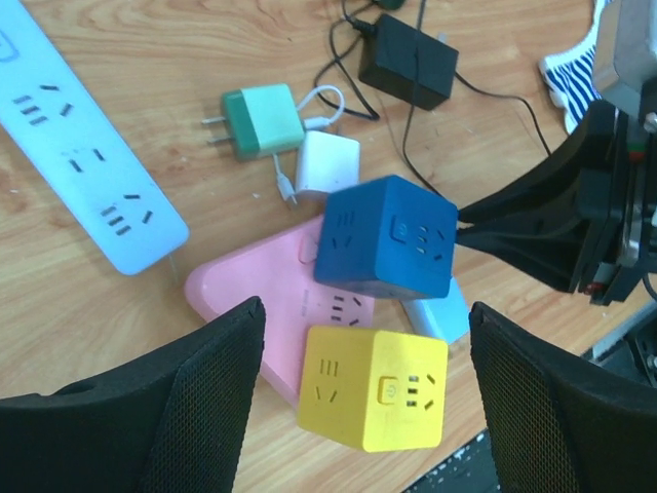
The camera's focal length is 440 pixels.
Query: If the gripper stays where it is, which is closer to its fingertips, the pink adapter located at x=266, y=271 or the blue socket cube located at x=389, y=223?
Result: The blue socket cube
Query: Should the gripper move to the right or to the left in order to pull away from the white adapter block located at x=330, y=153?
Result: Right
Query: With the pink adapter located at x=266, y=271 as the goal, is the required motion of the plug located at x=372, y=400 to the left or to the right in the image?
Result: Left
